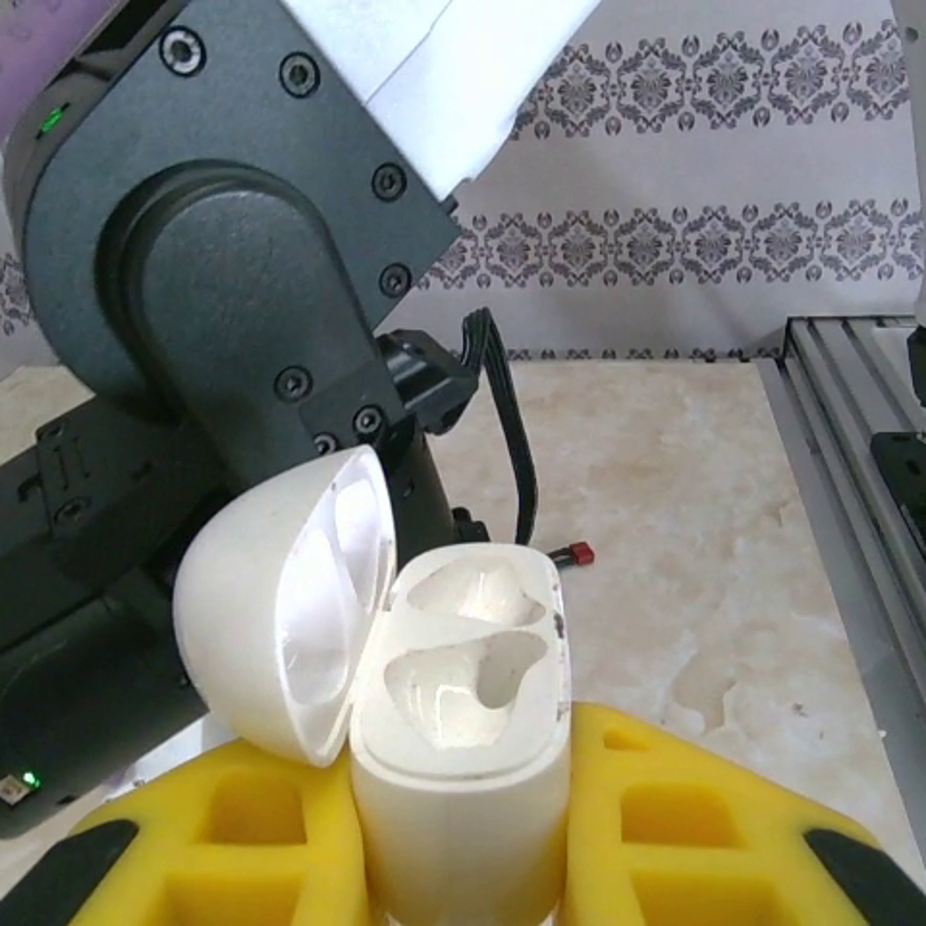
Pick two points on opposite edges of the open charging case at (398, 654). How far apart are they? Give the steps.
Actual size: about 4.3 cm
Edge pixels: (252, 491), (558, 833)
Size in the image = sqrt((558 - 252)^2 + (833 - 491)^2) = 459 px
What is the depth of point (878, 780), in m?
0.308
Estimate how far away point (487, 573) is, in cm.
9.4
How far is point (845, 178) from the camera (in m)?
0.620
